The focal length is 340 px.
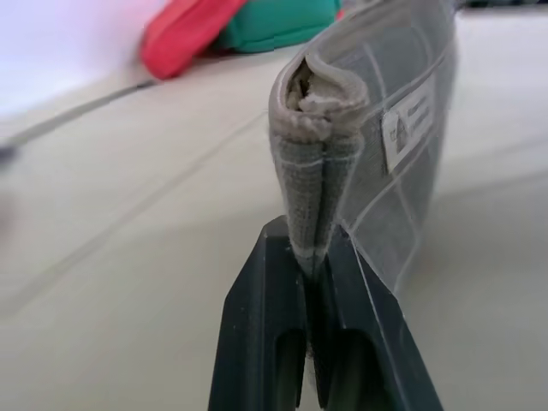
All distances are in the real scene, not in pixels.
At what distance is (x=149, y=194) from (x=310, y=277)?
0.715 ft

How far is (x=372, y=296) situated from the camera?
6.1cm

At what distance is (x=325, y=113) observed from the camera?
59 mm

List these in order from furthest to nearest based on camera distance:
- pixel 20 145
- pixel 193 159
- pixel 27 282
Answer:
1. pixel 20 145
2. pixel 193 159
3. pixel 27 282

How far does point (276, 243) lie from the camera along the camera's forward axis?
0.231 feet

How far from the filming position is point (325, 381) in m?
0.065

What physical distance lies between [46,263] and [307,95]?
0.702 feet

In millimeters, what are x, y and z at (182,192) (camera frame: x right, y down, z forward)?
(-67, -11, 253)

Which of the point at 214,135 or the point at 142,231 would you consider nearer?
the point at 142,231

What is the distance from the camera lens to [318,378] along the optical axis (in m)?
0.067

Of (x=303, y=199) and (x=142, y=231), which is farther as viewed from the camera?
(x=142, y=231)

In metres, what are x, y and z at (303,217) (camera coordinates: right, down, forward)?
(0.006, 0.002, 0.062)

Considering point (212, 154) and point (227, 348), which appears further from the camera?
point (212, 154)

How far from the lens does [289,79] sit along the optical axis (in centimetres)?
7.7

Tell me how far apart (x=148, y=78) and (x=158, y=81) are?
0.117 ft

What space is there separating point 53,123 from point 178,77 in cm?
19.0

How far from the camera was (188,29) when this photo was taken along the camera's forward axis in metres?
0.489

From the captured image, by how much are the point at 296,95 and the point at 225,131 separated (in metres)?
0.266

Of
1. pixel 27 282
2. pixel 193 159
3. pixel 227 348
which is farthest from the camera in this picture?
pixel 193 159

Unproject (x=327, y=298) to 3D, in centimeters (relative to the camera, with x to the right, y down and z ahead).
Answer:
(1.0, 1.7, 6.1)

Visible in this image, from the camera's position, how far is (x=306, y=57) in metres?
0.086

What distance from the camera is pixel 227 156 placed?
287 mm

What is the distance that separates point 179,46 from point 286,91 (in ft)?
1.625
